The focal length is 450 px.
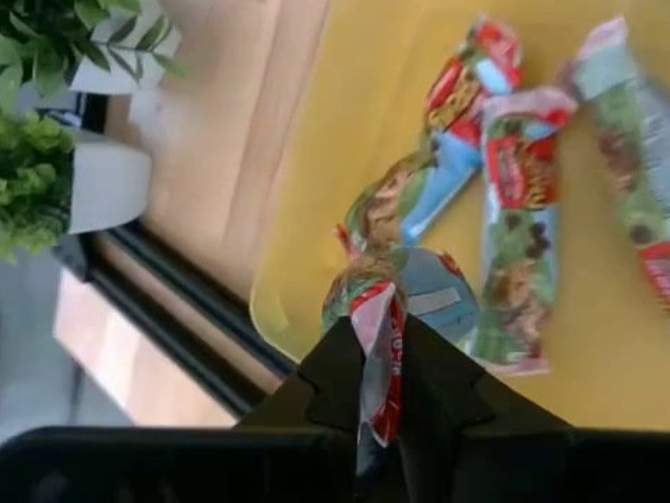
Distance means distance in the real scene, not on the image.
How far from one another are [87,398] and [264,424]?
104.39 inches

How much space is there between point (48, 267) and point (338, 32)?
2.539 meters

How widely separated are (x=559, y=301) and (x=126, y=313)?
1.067ft

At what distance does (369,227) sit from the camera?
0.745ft

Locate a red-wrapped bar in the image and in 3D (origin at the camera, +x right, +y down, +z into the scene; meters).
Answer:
[392, 315], at (0.011, 0.013, 0.091)

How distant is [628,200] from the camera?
174mm

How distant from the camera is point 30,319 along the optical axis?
2479 millimetres

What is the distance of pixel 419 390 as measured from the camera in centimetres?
6.9

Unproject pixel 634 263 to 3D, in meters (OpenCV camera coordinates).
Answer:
(0.124, 0.005, 0.193)

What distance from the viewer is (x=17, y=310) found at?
2.553 m

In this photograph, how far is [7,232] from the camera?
10.78 inches

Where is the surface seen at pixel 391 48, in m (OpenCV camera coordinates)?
(0.030, -0.108, 0.243)

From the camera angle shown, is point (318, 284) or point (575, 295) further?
point (318, 284)

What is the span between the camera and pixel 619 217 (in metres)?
0.177

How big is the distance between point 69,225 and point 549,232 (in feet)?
0.983

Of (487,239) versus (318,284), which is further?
(318,284)

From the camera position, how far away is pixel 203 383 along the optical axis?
0.333m
